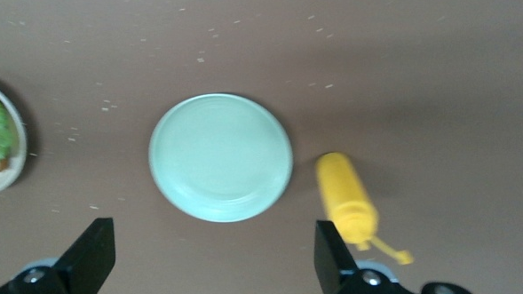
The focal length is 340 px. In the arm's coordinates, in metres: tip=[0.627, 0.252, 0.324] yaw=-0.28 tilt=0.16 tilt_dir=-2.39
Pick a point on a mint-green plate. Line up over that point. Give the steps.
Mint-green plate: pixel (222, 152)
Spot straight below the gripper: (249, 87)
Gap right in the image ≈ -0.040 m
Gap up in the image ≈ -0.096 m
Image right, in the arm's axes = (cos(yaw), sin(yaw)) = (cos(-0.28), sin(-0.28)) = (0.961, -0.276)
Image up, in the arm's axes = (-sin(yaw), cos(yaw)) = (0.276, 0.961)
Move = gap right × image right + gap up × image up = -0.040 × (0.961, -0.276) + (-0.096) × (0.276, 0.961) = (-0.065, -0.081) m
New position = tip + move = (0.627, 0.252) + (-0.065, -0.081) = (0.562, 0.171) m
Distance to move = √((-0.065)² + (-0.081)²) = 0.104 m
Already lined up (within 0.02 m)? 0.104 ≥ 0.02, so no
